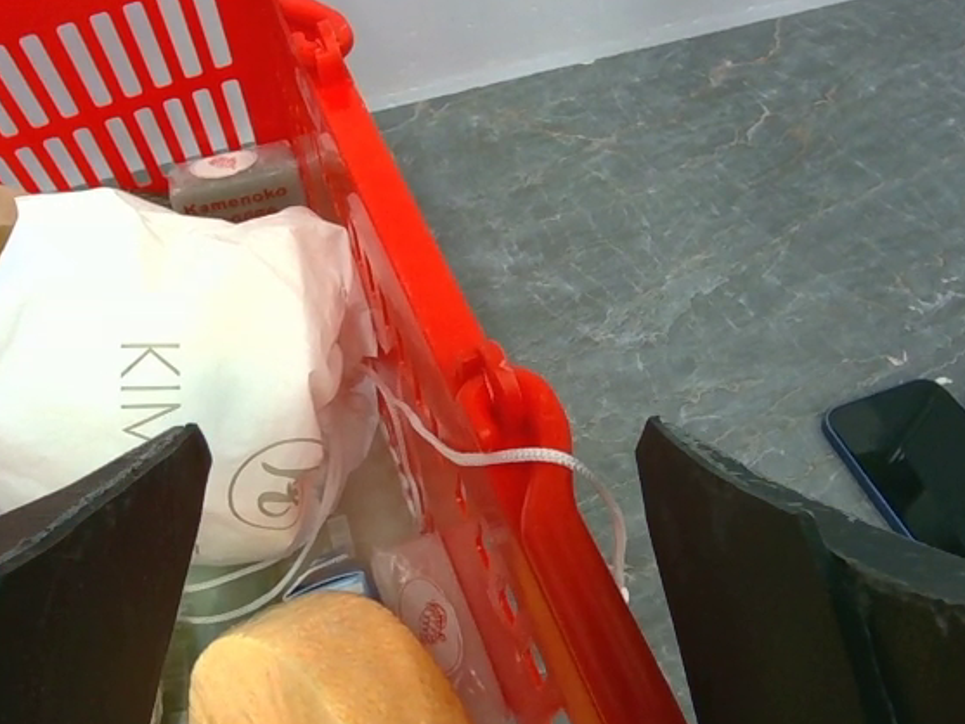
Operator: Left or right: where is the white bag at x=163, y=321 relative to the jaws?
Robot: Left.
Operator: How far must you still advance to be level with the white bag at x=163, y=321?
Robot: 6.9 centimeters.
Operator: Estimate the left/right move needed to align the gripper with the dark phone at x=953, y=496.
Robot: Right by 26.2 centimeters.
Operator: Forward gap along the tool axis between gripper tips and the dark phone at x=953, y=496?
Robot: 9.8 centimeters.
